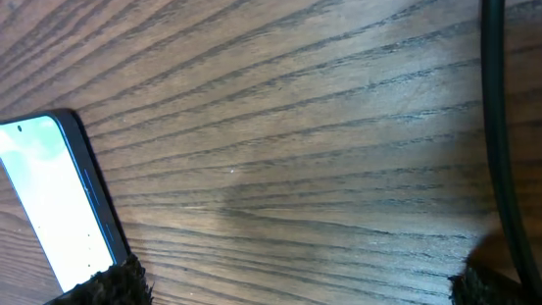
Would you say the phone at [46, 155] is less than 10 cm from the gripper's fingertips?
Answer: Nope
